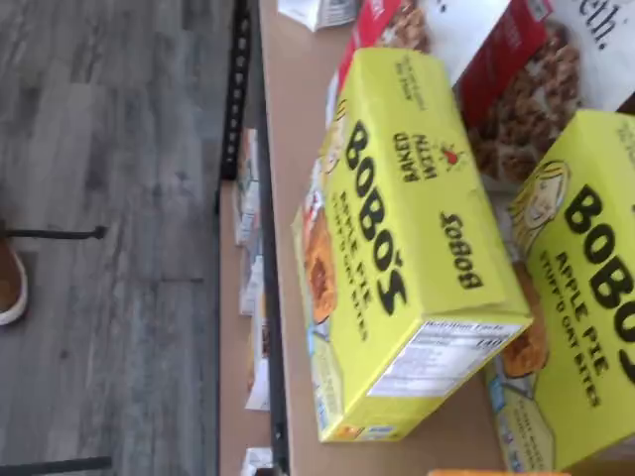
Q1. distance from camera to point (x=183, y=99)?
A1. 1.526 m.

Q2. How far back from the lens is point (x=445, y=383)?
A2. 0.278 m.

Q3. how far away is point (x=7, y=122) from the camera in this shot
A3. 1.380 m.

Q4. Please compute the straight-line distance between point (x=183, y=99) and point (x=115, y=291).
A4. 0.585 m.

